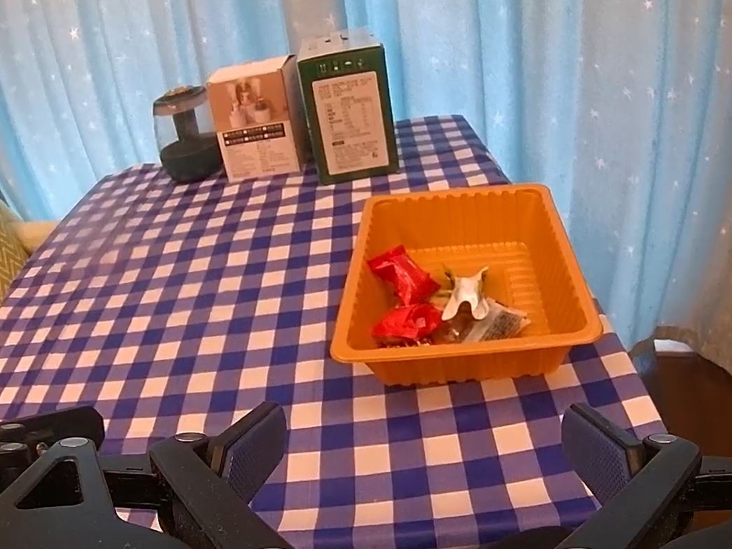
Which vertical rule-of-thirds line is the orange bin @ (504, 228) farther from: left or right?
left
From the middle of the image, which direction, left or right, should a sideways sweep go so that it reaches the border having never met the orange bin @ (504, 228)?
left
